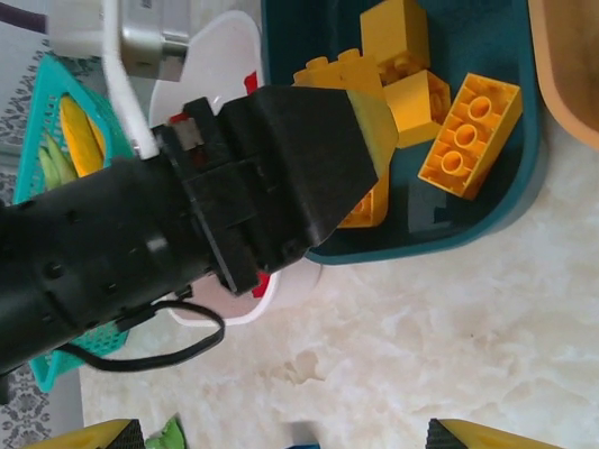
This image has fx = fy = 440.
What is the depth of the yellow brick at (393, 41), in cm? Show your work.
Real span ≈ 4.1 cm
Opposite edges: (363, 44), (427, 38)
Span in pixels = √((427 − 363)² + (44 − 38)²) = 64 px
Distance = focal length × real span / span in pixels = 440 × 4.1 / 64 = 28.2 cm
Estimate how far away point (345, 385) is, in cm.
34.5
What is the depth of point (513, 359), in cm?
25.8
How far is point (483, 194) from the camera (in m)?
0.264
